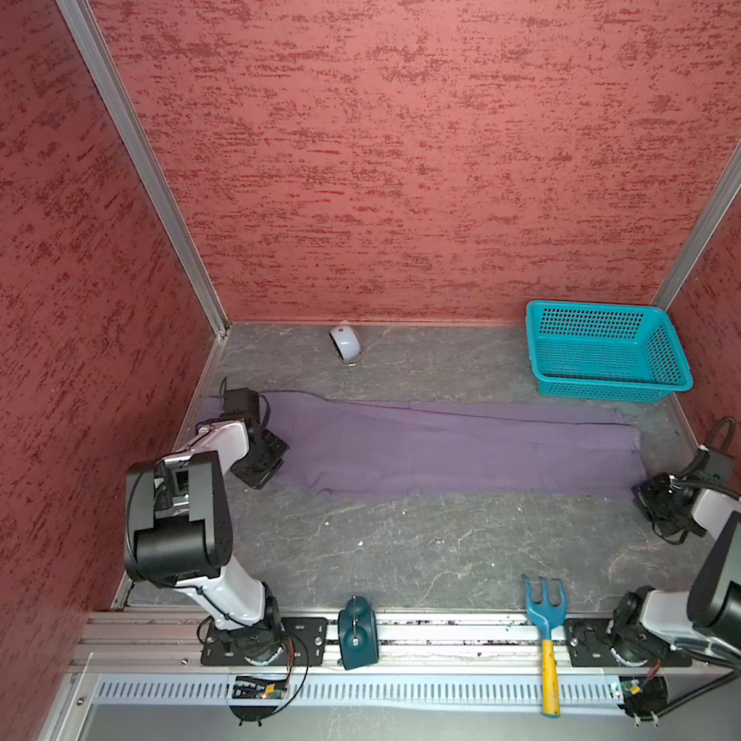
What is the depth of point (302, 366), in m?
1.16
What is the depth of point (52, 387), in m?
0.69
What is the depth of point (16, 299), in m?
0.63
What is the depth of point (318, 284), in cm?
117.0
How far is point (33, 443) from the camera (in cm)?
65.8
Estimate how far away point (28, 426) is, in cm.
64.9
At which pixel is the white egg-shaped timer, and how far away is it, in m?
(344, 338), 1.089 m
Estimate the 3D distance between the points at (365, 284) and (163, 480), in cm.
75.6
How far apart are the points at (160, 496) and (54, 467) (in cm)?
32.1
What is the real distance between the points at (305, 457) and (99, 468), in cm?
36.6
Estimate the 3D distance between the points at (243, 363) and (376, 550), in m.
0.60
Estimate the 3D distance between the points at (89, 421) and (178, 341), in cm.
33.6
